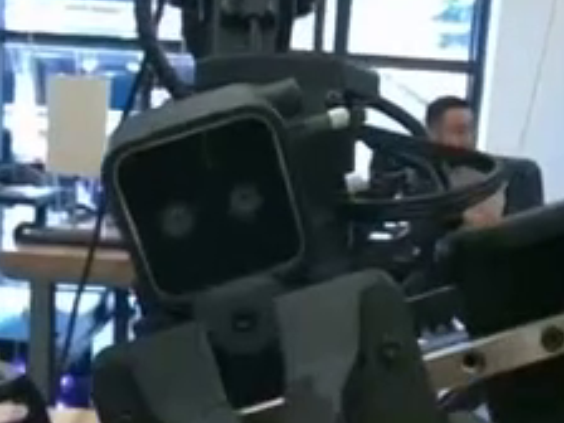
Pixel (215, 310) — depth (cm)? about 20.2 cm
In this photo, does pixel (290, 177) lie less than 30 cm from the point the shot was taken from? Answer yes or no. yes
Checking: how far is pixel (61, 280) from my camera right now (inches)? about 72.8 in
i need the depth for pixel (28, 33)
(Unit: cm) about 387.9 cm
